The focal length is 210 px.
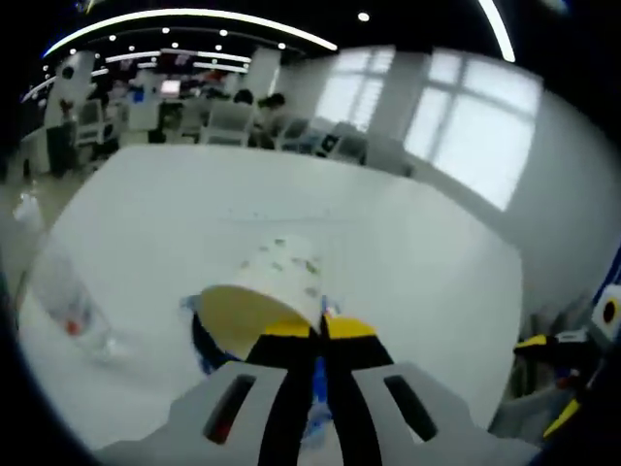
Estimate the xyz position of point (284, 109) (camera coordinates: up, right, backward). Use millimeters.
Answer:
(1449, -399, -2189)

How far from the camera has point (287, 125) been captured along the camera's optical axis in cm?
222.3

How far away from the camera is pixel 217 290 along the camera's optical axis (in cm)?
9.0

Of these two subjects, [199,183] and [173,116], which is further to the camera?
[173,116]

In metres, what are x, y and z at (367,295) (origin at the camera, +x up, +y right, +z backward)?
(-0.112, 0.083, -0.328)

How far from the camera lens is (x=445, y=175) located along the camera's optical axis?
2.088 m

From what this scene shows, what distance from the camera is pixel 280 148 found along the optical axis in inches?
93.02

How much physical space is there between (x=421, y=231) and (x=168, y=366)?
74.8 cm

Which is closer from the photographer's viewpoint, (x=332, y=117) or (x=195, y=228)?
(x=195, y=228)

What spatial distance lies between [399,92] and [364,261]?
3.163 metres

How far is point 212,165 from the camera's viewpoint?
601 millimetres

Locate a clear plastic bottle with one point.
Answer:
[66,302]

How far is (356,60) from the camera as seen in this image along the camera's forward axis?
9.953ft

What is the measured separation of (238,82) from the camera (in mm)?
4319

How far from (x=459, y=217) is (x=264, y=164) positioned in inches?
46.87

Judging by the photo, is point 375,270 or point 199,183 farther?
point 199,183

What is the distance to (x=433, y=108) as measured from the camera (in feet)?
6.795

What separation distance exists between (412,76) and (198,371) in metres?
3.514

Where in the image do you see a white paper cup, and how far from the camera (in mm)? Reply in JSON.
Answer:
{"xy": [265, 298], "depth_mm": 88}
